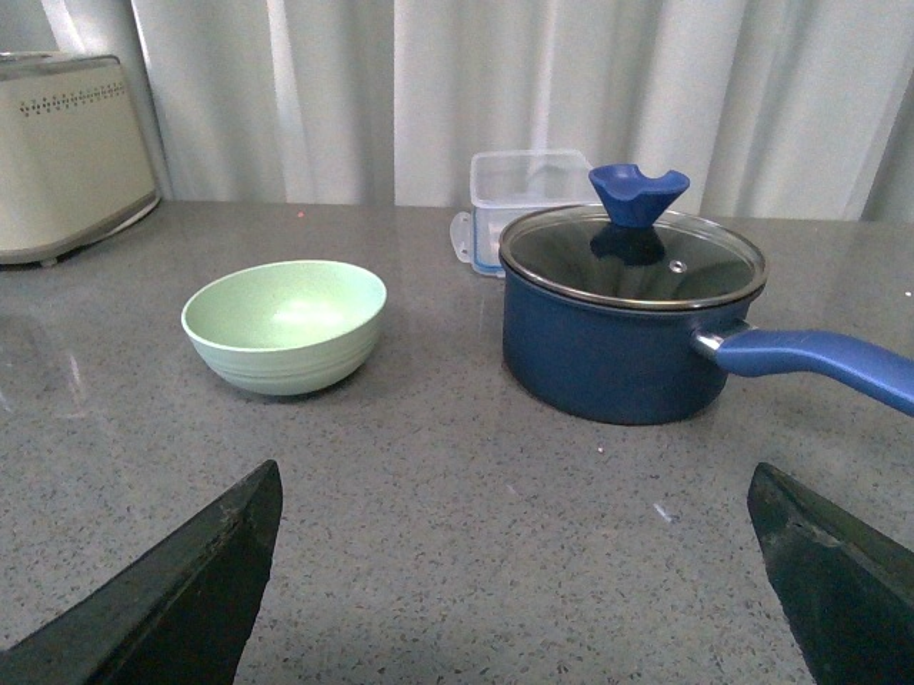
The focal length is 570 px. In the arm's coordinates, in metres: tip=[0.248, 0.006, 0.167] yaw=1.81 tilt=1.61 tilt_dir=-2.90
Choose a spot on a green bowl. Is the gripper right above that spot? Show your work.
Green bowl: at (286, 323)
Spot straight below the gripper: below the picture
Offset right in the picture: about -0.143 m
Offset up in the picture: about 0.312 m
Picture right, in the arm's axes = (cos(yaw), sin(yaw)) = (cos(1.81), sin(1.81)) = (-0.237, 0.972)
Picture up, in the arm's axes = (-sin(yaw), cos(yaw)) = (-0.972, -0.237)
Move = offset right * picture right + offset up * picture up = -0.143 * (-0.237, 0.972) + 0.312 * (-0.972, -0.237) = (-0.269, -0.213) m
Goal = tip + move = (0.248, 0.006) + (-0.269, -0.213) = (-0.021, -0.207) m
Length of the move = sqrt((-0.269)^2 + (-0.213)^2) = 0.343 m
Lined up (within 0.02 m)? 0.343 >= 0.02, so no
